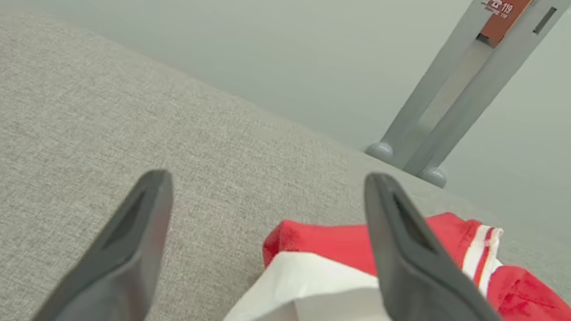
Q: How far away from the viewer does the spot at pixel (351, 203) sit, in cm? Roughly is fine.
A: 33
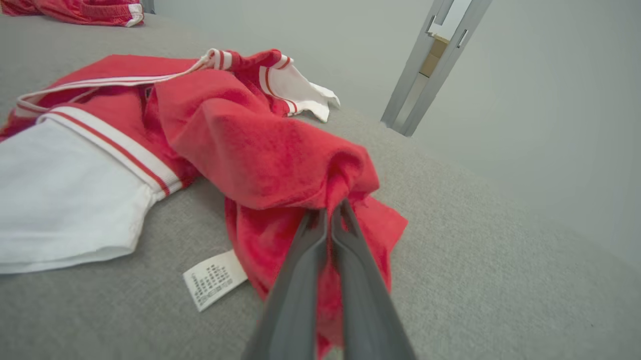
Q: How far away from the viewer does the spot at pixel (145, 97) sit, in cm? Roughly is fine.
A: 21
